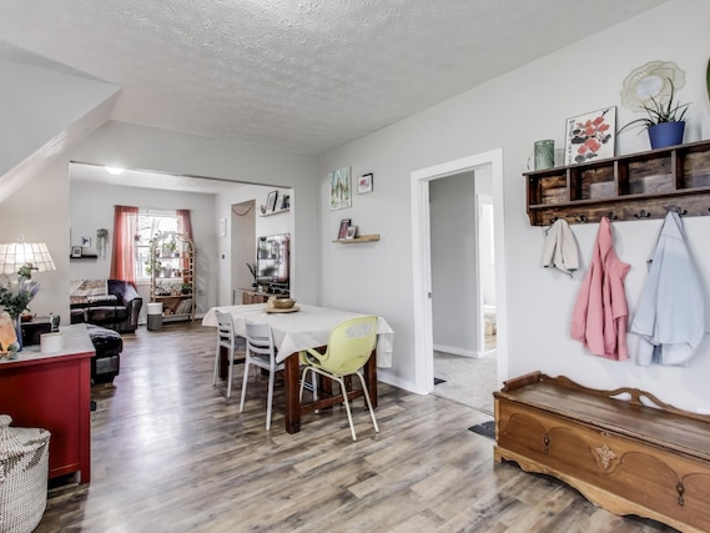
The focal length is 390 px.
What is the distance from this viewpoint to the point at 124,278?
7490 millimetres

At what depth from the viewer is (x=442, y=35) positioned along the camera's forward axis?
7.66ft

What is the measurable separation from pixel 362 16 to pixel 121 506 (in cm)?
288

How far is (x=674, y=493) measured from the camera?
1748 millimetres

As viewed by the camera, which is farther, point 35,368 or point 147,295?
point 147,295

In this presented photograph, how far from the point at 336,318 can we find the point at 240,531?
5.85 ft

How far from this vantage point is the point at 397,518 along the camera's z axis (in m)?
1.88

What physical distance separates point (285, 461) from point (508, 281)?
197cm

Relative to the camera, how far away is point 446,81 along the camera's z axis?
297 centimetres

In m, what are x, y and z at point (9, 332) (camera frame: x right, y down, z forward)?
(-1.85, 0.35, 2.02)

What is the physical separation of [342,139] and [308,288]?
1867 millimetres

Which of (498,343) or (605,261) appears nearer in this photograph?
(605,261)

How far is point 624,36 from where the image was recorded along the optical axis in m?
2.28

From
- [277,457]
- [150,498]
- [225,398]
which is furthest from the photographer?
[225,398]

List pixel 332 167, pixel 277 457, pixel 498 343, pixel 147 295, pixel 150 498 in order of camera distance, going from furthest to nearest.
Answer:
pixel 147 295
pixel 332 167
pixel 498 343
pixel 277 457
pixel 150 498

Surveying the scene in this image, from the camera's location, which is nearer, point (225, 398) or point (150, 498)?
point (150, 498)

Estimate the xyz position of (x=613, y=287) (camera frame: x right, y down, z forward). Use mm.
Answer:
(1464, 120, 2240)

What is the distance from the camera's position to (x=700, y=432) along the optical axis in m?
1.87

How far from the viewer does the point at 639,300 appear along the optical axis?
2.19m

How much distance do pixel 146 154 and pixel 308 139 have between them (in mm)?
1629

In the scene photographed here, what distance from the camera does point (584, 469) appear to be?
2.03 meters

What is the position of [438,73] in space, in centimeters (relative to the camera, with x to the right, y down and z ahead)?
(60, -140, 282)

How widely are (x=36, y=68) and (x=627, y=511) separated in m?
4.28
